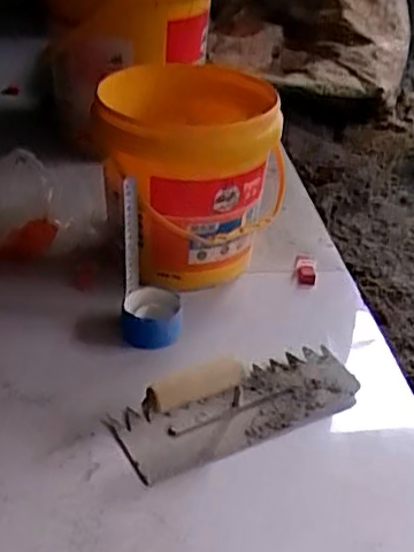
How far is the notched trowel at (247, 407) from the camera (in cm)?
75.6
